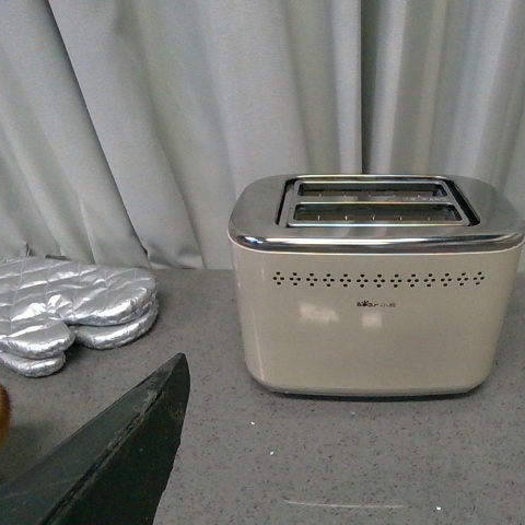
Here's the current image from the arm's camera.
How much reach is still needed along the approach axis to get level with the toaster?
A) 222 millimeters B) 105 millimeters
A

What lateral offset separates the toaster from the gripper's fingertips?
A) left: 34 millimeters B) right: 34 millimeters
B

